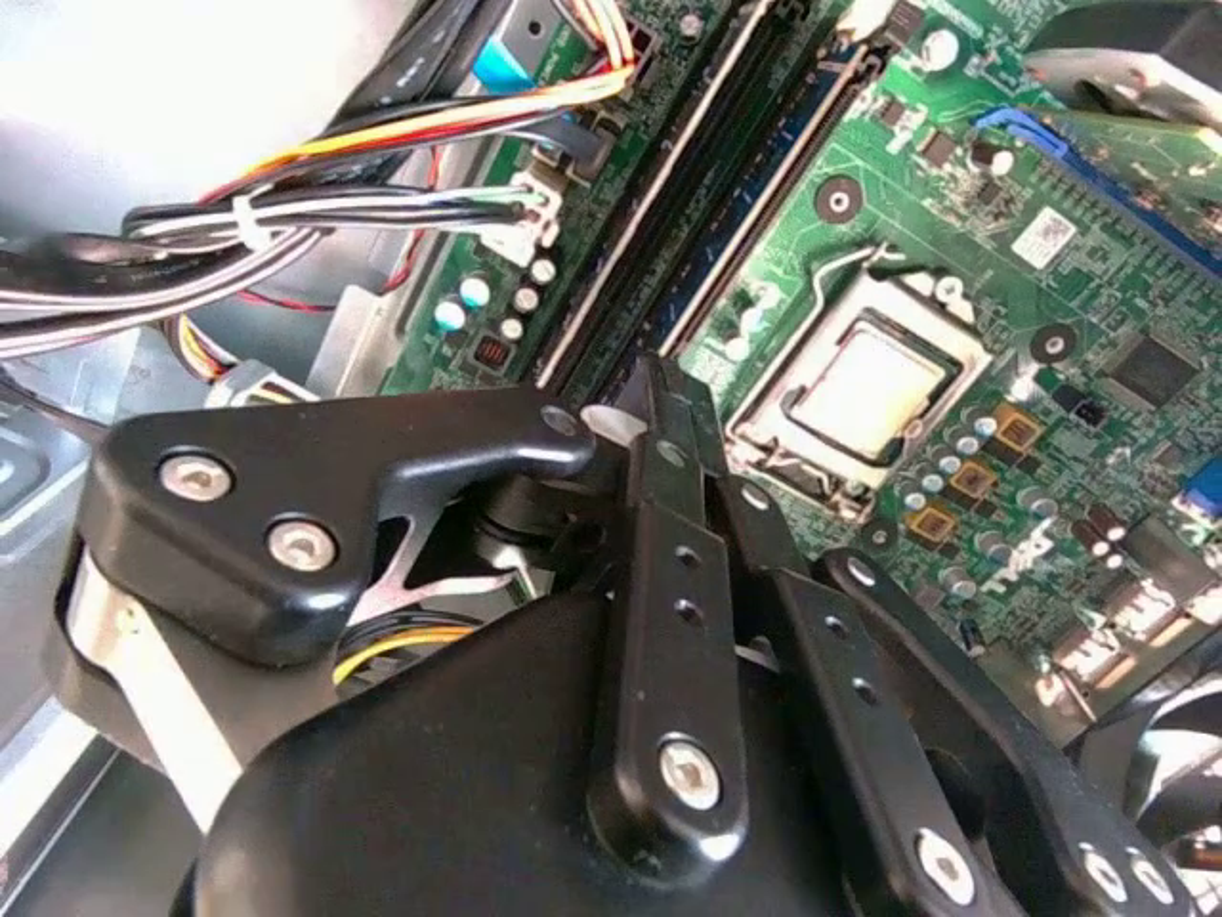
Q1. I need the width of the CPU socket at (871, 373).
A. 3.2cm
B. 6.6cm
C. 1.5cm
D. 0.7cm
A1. B.

